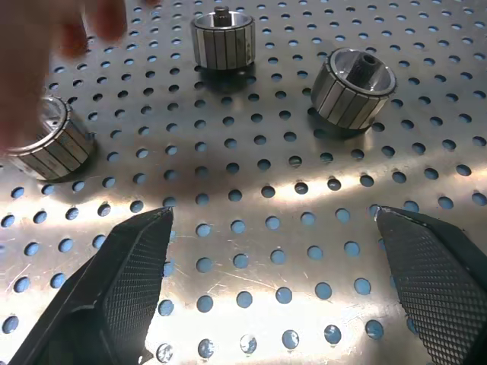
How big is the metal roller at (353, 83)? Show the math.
Real size ≈ 3.7 cm
Endpoints: (328, 121), (373, 55)
Size in pixels = √((373 - 328)² + (121 - 55)²) = 80 px
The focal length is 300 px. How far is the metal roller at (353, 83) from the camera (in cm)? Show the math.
Depth = focal length × real size / size in pixels = 300 × 3.7 / 80 = 13.9 cm
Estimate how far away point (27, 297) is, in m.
0.122
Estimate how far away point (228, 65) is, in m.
0.174
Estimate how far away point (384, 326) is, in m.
0.110
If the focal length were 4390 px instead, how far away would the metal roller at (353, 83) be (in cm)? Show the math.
Depth = focal length × real size / size in pixels = 4390 × 3.7 / 80 = 203.0 cm
